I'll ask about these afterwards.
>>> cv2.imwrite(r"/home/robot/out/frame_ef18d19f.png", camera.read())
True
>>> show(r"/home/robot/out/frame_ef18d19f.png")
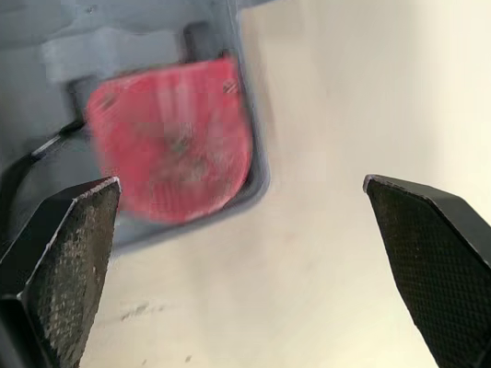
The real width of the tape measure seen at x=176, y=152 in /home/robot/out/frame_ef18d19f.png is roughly 6 cm.
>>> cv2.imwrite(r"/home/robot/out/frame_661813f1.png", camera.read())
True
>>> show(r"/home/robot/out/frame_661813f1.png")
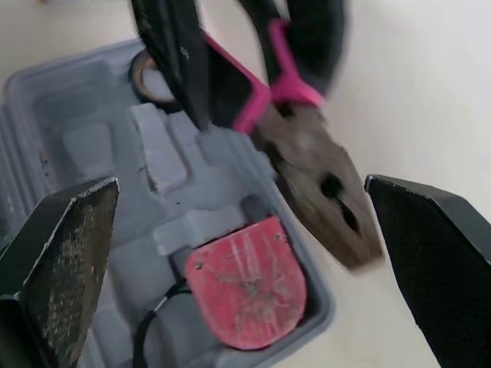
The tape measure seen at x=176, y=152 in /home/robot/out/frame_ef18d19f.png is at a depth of 14 cm.
